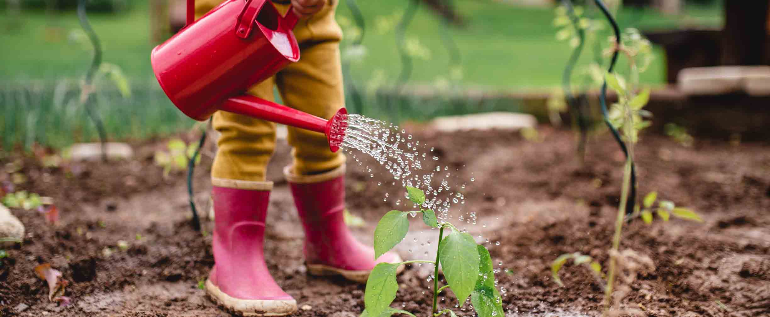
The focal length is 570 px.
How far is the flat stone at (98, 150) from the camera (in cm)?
253.9
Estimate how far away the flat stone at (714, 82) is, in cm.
283.2
